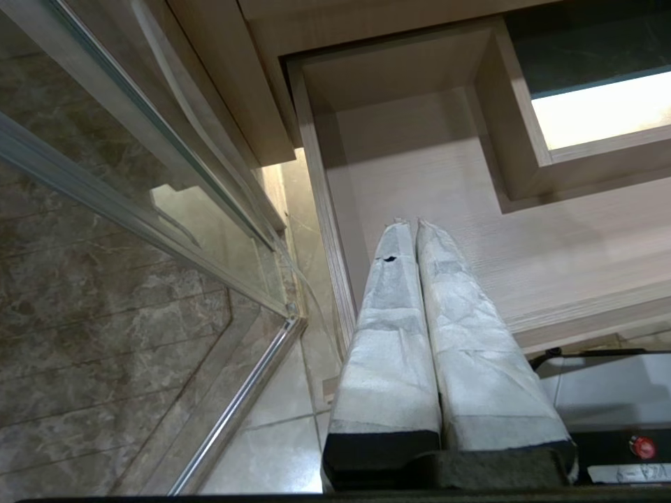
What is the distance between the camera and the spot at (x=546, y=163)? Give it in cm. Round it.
It's roughly 47 centimeters from the lens.
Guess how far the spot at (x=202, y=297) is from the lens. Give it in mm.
Roughly 770 millimeters.
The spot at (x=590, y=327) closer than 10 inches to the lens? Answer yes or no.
no
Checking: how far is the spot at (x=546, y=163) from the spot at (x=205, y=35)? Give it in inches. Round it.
Roughly 14 inches.
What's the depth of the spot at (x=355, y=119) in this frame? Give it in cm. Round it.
It's roughly 62 centimeters from the lens.
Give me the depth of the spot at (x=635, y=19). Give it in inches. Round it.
Roughly 25 inches.
